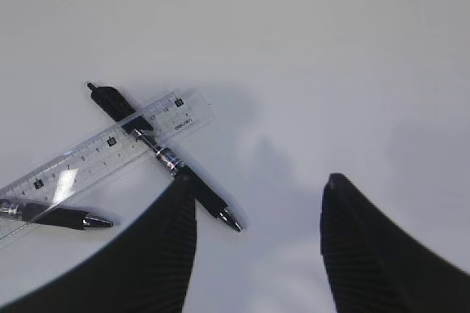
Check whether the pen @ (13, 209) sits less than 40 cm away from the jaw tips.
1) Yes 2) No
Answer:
1
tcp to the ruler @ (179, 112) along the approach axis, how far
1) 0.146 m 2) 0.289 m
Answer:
1
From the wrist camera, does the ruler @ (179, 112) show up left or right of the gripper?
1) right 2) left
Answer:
2
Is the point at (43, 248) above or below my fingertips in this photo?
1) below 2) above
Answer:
1
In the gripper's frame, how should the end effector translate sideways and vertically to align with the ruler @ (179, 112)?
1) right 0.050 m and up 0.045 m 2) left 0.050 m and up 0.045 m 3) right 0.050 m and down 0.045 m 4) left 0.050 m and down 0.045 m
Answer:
4
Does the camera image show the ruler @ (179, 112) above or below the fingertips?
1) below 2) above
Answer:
2
